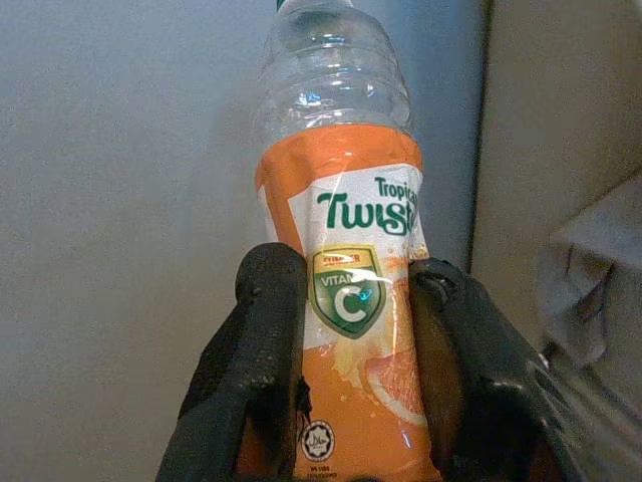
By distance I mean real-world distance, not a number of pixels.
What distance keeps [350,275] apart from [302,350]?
19 millimetres

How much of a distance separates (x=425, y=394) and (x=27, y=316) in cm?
35.1

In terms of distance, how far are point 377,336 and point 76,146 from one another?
277mm

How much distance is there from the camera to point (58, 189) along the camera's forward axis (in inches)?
11.37

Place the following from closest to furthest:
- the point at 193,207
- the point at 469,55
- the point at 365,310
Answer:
the point at 365,310 → the point at 193,207 → the point at 469,55

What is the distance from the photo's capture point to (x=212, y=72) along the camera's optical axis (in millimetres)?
298

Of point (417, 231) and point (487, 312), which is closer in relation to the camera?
point (487, 312)

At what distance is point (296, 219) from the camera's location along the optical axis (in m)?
0.103

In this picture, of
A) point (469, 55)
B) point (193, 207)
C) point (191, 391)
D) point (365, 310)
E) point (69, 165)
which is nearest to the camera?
point (191, 391)

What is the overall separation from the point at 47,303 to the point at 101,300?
0.038m

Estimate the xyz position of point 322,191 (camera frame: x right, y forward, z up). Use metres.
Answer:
(0.000, 0.100, 0.013)

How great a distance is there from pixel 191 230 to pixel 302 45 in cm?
25.7

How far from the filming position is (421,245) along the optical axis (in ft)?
0.347

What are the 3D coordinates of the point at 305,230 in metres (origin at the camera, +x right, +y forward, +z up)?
(-0.004, 0.101, 0.003)

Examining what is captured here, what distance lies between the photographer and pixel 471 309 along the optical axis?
0.246ft

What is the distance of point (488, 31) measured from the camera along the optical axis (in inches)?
15.43

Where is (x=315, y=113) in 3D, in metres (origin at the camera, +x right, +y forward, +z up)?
(-0.002, 0.115, 0.036)

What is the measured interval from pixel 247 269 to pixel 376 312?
30 mm

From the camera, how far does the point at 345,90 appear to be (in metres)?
0.117

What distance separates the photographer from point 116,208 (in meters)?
0.315

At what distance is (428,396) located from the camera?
8.2cm

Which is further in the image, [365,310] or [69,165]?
[69,165]

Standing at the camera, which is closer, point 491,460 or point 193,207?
point 491,460
